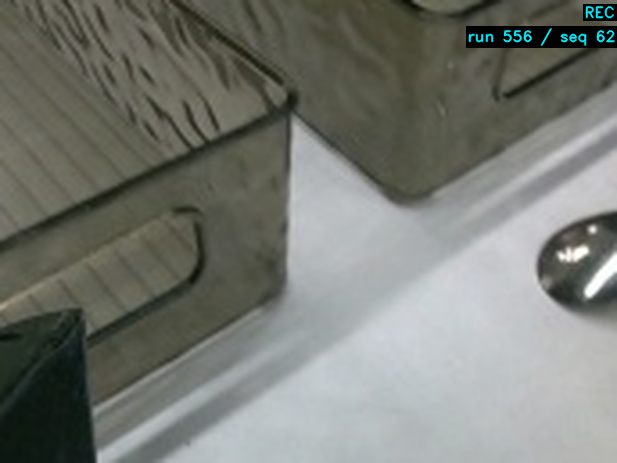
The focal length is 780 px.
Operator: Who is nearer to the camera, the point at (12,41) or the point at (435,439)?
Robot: the point at (435,439)
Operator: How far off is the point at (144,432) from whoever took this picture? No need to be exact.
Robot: 9 in
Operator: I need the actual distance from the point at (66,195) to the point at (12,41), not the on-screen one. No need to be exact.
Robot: 4 in
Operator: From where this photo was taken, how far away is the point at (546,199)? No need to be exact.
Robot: 11 in
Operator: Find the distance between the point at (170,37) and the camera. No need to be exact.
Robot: 10 in
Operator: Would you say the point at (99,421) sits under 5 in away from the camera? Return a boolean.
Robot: false
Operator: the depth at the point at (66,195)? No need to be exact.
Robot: 11 in
